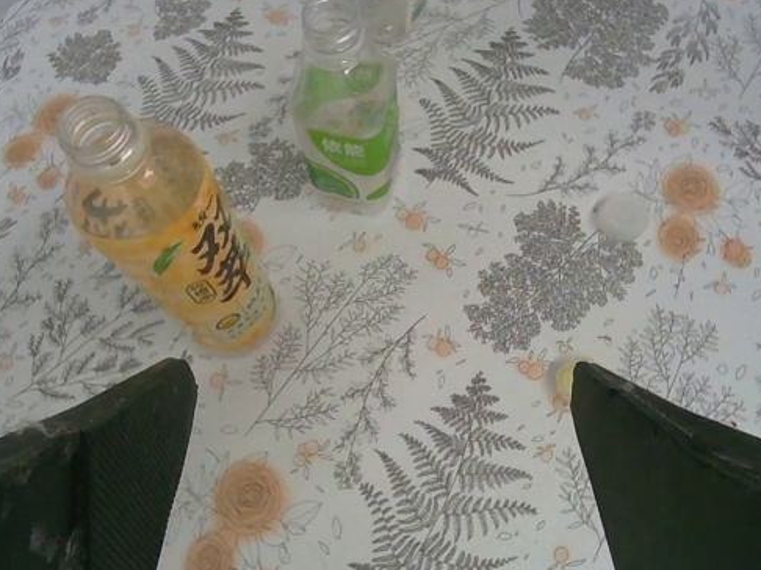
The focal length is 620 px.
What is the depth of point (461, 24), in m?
0.500
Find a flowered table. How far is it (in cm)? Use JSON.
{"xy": [757, 107], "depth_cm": 45.6}
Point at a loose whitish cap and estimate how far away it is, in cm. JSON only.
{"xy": [620, 215], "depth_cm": 42.5}
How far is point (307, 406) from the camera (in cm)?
39.4
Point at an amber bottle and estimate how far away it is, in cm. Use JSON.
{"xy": [169, 226], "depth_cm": 25.2}
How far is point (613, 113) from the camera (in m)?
0.461
